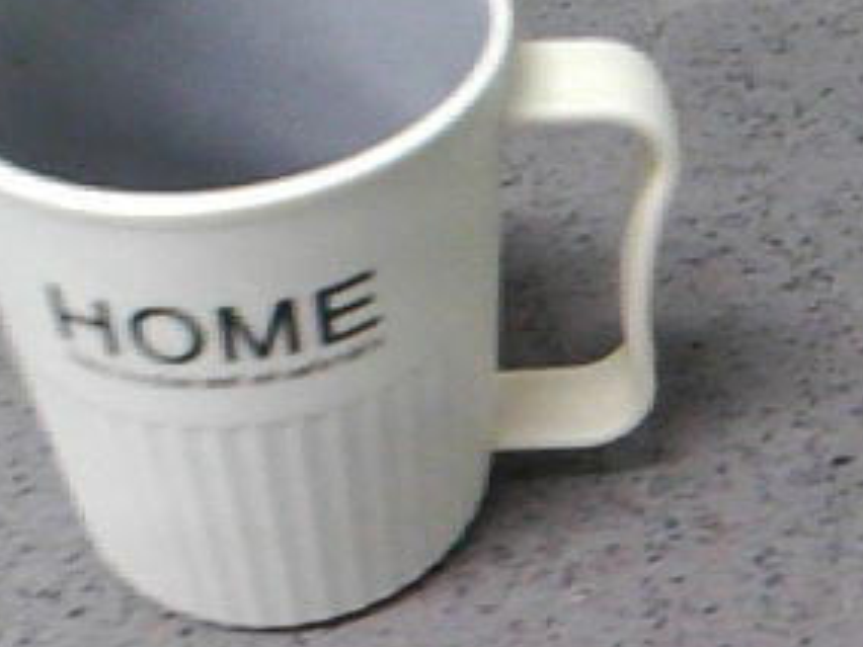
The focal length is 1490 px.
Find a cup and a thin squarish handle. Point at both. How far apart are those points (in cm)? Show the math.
Cup: pixel (214, 104), depth ≈ 25.8 cm
Thin squarish handle: pixel (578, 80), depth ≈ 21.7 cm
Difference across the image ≈ 6.0 cm
Depth difference = 25.8 - 21.7 = 4.1 cm
Total distance = √(difference across the image² + depth difference²) = √(6.0² + 4.1²) = 7.3 cm
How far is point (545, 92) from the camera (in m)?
0.21
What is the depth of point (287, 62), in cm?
25.4
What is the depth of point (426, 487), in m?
0.24
